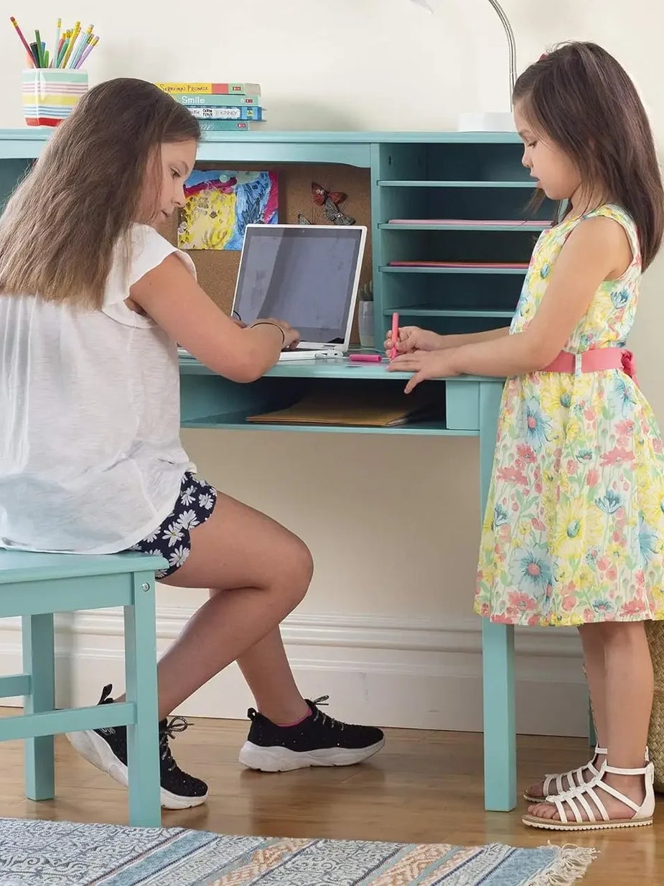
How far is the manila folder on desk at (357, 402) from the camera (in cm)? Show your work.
Opposite edges: (247, 417), (439, 417)
Real size across the view ~ 30.6 cm
Size in the image = 439 - 247 = 192 px
Focal length ~ 2720 px
Depth = focal length * real size / size in the image = 2720 * 30.6 / 192 = 433.5 cm
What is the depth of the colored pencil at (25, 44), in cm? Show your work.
Opposite edges: (11, 16), (37, 68)
Real size across the view ~ 10.4 cm
Size in the image = sqrt((37 - 11)**2 + (68 - 16)**2) = 58 px
Depth = focal length * real size / size in the image = 2720 * 10.4 / 58 = 487.7 cm
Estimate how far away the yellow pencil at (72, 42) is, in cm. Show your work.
Opposite edges: (76, 21), (68, 68)
Real size across the view ~ 8.6 cm
Size in the image = sqrt((76 - 68)**2 + (68 - 21)**2) = 48 px
Depth = focal length * real size / size in the image = 2720 * 8.6 / 48 = 487.3 cm
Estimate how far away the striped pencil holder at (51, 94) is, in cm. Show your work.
Opposite edges: (21, 88), (88, 88)
Real size across the view ~ 11.9 cm
Size in the image = 88 - 21 = 67 px
Depth = focal length * real size / size in the image = 2720 * 11.9 / 67 = 483.1 cm
